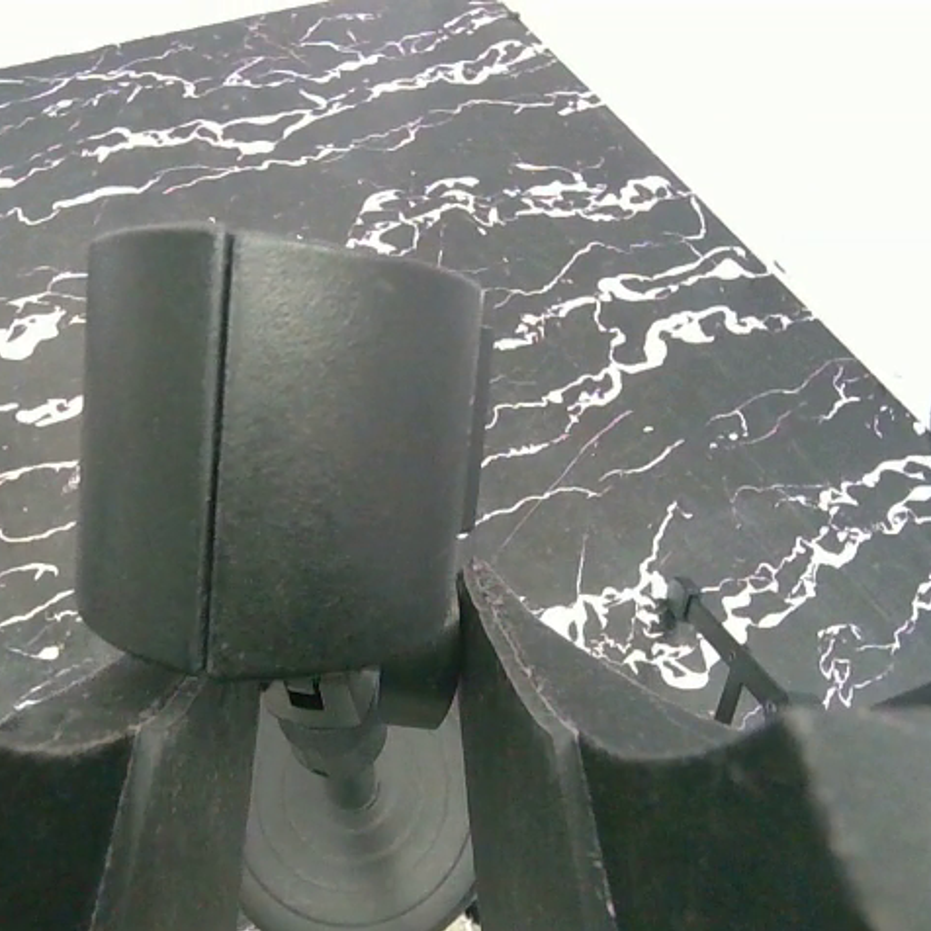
[request] How far must I translate sideways so my jaws align with the clip, in centimetres?
[reply] left: 0.7
